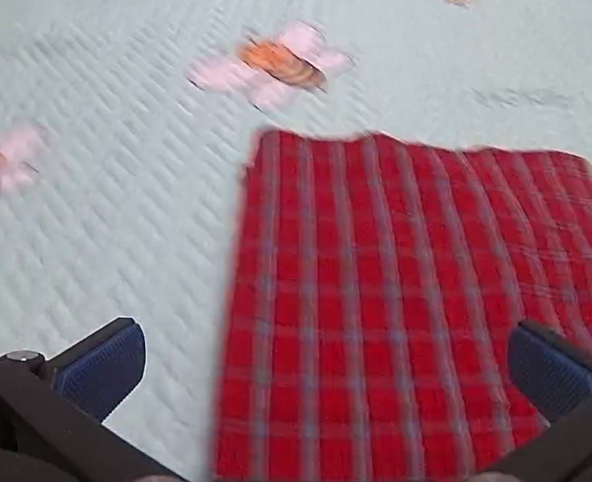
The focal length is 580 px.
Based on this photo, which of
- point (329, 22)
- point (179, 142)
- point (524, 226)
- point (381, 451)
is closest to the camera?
point (381, 451)

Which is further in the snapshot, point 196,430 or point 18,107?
point 18,107

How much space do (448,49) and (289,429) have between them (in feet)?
1.722

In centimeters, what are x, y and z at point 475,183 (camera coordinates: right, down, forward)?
(13.7, -4.2, 42.1)

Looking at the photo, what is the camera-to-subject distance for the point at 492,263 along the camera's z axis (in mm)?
368

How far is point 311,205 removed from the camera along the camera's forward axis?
0.400 meters

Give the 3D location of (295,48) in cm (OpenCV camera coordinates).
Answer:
(-0.1, -21.7, 62.3)

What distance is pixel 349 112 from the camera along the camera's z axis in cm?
54.8

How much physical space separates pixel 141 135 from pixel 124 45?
17.2cm

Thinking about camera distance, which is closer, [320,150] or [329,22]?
[320,150]

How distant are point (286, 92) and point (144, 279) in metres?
0.261

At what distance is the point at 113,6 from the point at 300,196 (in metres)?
0.442

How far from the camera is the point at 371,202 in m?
0.404

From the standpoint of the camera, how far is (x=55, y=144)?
1.584ft

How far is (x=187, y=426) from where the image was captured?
32.9 centimetres

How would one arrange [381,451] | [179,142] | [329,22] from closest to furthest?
[381,451] → [179,142] → [329,22]

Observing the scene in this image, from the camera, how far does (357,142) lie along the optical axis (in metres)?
0.448

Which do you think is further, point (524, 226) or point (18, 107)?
point (18, 107)

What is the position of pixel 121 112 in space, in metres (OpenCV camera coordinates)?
(-0.167, -0.120, 0.520)

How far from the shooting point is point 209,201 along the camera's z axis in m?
0.453

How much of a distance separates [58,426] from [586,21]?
0.918 metres

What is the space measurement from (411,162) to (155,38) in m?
0.355

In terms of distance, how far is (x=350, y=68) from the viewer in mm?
601
